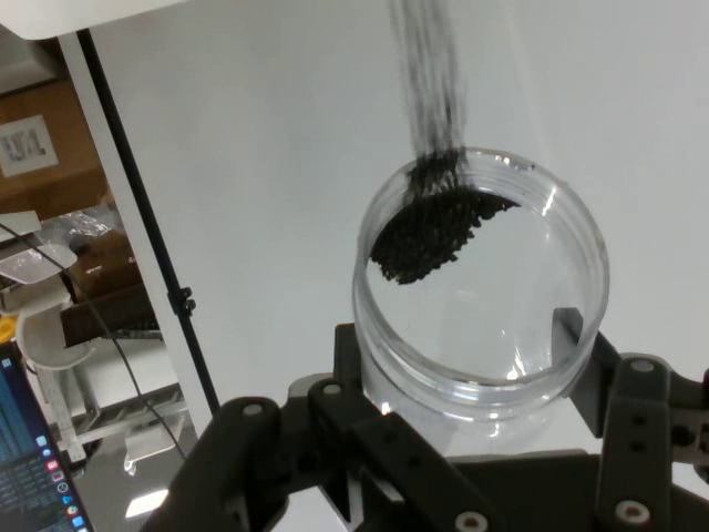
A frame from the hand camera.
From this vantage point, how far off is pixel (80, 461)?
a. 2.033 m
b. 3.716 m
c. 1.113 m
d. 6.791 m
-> b
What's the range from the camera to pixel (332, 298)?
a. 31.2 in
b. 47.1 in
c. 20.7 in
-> b
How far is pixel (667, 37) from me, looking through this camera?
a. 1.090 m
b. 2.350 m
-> a
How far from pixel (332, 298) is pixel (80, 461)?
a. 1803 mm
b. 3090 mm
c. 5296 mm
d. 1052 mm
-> b
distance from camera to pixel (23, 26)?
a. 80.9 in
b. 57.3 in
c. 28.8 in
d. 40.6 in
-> c
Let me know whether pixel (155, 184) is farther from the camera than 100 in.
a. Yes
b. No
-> b
